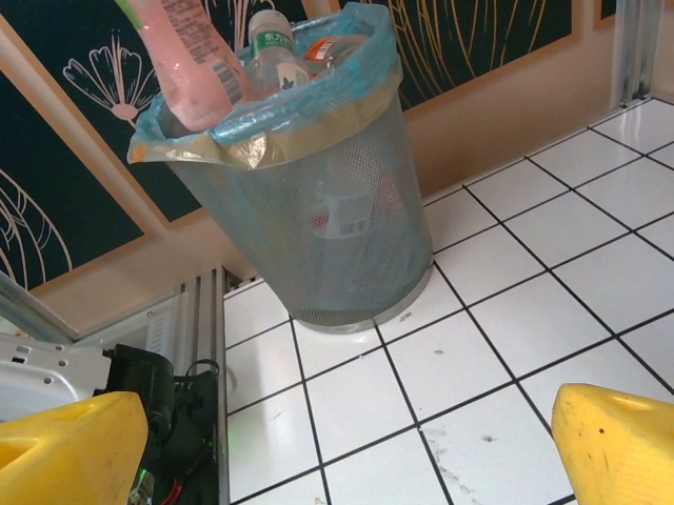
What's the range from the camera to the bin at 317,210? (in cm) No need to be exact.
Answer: Looks like 37 centimeters.
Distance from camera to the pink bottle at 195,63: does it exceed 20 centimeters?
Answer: yes
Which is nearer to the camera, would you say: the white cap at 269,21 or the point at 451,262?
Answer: the white cap at 269,21
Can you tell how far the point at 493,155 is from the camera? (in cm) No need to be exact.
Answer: Roughly 69 centimeters.
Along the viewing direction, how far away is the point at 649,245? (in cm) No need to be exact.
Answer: That's 43 centimeters.
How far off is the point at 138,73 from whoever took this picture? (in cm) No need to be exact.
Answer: 51 centimeters, roughly.
